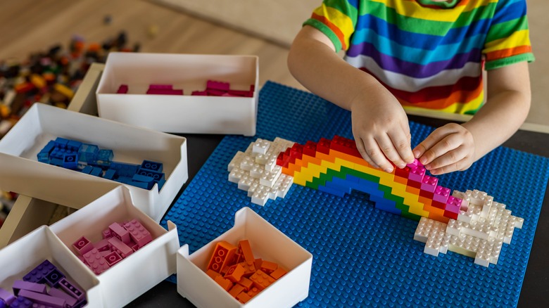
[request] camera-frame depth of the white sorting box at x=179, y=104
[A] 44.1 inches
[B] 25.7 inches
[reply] A
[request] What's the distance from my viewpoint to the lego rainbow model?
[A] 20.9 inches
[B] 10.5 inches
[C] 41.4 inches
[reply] C
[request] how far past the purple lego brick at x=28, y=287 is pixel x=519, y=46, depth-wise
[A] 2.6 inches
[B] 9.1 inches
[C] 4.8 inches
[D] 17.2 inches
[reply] B
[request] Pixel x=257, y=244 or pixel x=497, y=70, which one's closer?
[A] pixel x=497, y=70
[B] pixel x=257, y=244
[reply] B
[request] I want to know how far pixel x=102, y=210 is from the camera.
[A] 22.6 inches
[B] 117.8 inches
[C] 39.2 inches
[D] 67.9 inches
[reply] C
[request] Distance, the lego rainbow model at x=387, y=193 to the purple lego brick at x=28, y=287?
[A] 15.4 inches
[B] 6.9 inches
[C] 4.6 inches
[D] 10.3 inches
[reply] A
